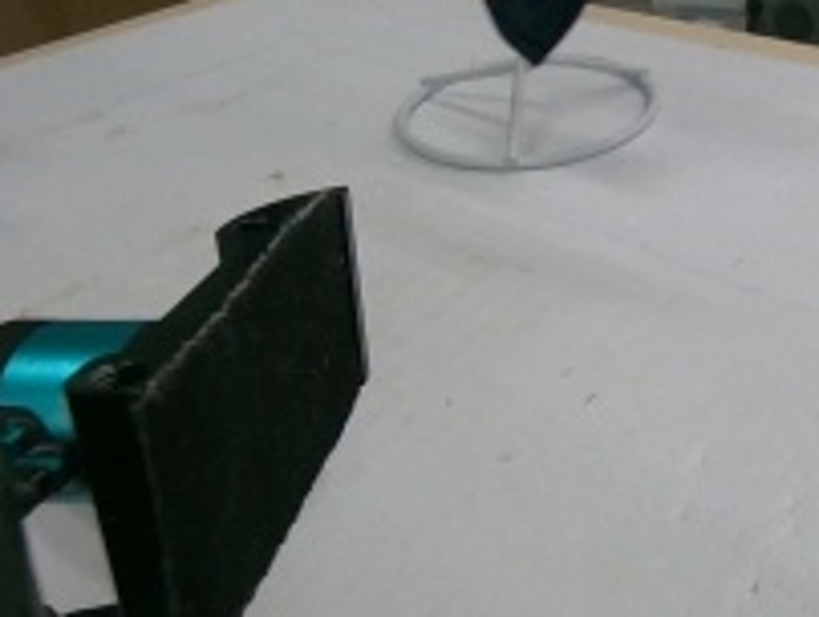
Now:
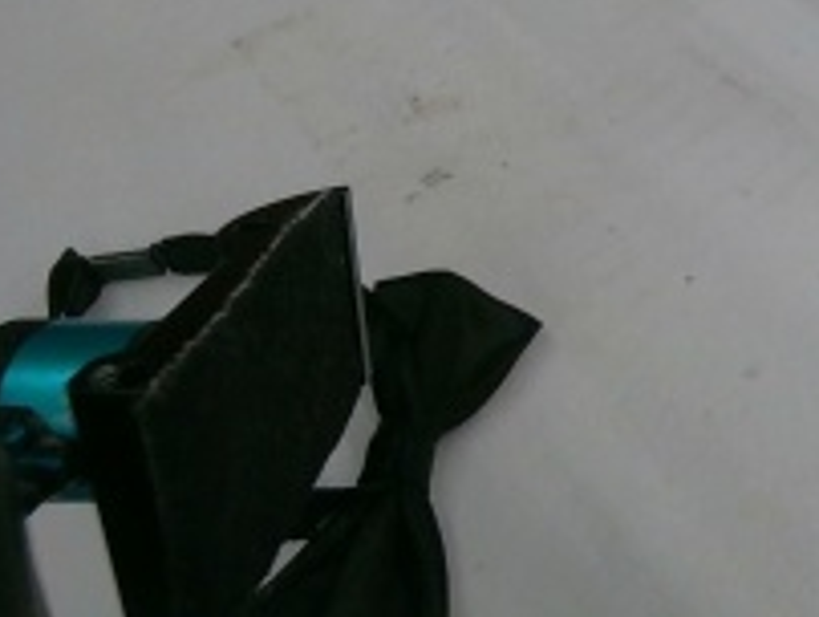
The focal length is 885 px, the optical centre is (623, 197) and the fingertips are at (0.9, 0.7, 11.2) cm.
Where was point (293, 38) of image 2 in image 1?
[80, 300]
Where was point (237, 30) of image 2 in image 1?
[23, 304]
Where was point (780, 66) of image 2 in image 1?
[521, 241]
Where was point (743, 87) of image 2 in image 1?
[489, 260]
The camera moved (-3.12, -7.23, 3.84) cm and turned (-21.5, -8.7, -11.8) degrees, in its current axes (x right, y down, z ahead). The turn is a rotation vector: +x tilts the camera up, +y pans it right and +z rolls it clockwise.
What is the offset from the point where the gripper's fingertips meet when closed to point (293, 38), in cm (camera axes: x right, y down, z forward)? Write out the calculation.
In image 1: (80, 300)
Lens distortion: small
Without the rotation = (80, 300) rotated by (21.5, 8.7, 11.8) degrees = (254, -130)
Shift in y = -130 − 38 = -168 px
Pixels from centre = -130 − 197 = -327 px
Depth = (focal length × move down − pixels from centre × move ahead) ÷ shift = (885 × (-7.23) − (-327) × 3.84) ÷ (-168) = (-6398.55 − (-1255.68)) ÷ (-168) = -5142.87 ÷ (-168) = 30.6 cm
Right of the camera = (x − centre x) × depth ÷ focal length = (293 − 623) × 30.6 ÷ 885 = -11.4 cm
Down from the camera = (y − centre y) × depth ÷ focal length = (38 − 197) × 30.6 ÷ 885 = -5.5 cm
From the fingertips = (right, down, depth) − fingertips = (-11.4, -5.5, 30.6) − (0.9, 0.7, 11.2) = (-12.3, -6.2, 19.4) cm
Would closing now pinch that exact spot? no
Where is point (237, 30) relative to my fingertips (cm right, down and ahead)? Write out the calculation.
In image 1: (23, 304)
Lens distortion: small
Without the rotation = (23, 304) rotated by (21.5, 8.7, 11.8) degrees = (204, -136)
Shift in y = -136 − 30 = -166 px
Pixels from centre = -136 − 197 = -333 px
Depth = (focal length × move down − pixels from centre × move ahead) ÷ shift = (885 × (-7.23) − (-333) × 3.84) ÷ (-166) = (-6398.55 − (-1278.72)) ÷ (-166) = -5119.83 ÷ (-166) = 30.8 cm
Right of the camera = (x − centre x) × depth ÷ focal length = (237 − 623) × 30.8 ÷ 885 = -13.4 cm
Down from the camera = (y − centre y) × depth ÷ focal length = (30 − 197) × 30.8 ÷ 885 = -5.8 cm
From the fingertips = (right, down, depth) − fingertips = (-13.4, -5.8, 30.8) − (0.9, 0.7, 11.2) = (-14.3, -6.5, 19.6) cm
Would closing now pinch that exact spot? no
